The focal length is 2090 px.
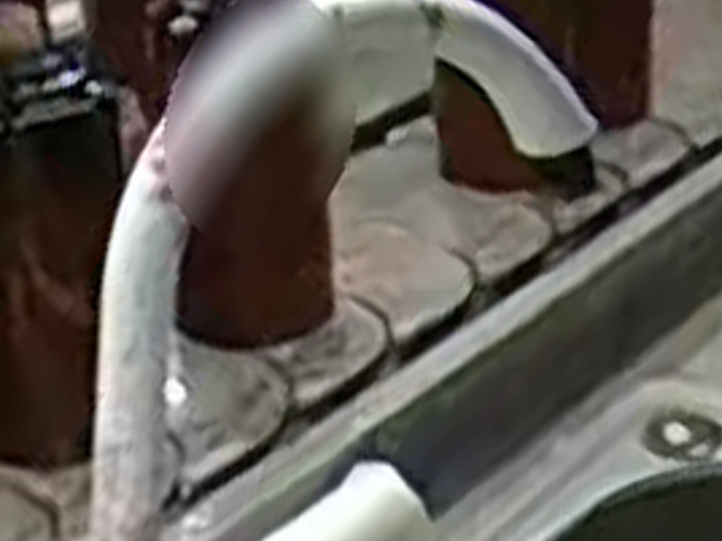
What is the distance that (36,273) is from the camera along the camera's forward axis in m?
0.90

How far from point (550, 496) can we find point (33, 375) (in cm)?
23.3

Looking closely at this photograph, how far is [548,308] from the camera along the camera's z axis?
104.9 centimetres

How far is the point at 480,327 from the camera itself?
104.1 centimetres

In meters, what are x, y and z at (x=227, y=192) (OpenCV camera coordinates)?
(-0.061, -0.036, 0.975)

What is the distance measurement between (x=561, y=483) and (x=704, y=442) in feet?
0.24

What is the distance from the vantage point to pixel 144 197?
601mm

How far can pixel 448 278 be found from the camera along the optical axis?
106.5 centimetres

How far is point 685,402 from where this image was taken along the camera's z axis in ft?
3.23

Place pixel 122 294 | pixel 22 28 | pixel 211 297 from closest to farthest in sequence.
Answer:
1. pixel 122 294
2. pixel 22 28
3. pixel 211 297

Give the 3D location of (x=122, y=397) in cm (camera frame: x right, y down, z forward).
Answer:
(-6.8, 3.7, 60.7)

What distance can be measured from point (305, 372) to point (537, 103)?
33.2 centimetres

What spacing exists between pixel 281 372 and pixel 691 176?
0.30 meters

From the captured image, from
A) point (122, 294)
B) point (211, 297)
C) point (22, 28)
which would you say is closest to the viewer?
point (122, 294)

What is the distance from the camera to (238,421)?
0.94 m

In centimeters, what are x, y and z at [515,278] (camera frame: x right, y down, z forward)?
(8.2, 0.4, 110.4)

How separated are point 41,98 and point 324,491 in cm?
20.2

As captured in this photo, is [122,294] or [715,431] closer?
[122,294]

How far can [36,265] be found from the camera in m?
0.90

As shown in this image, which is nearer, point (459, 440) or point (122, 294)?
point (122, 294)

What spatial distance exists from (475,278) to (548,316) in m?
0.04

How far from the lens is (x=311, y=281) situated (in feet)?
3.32
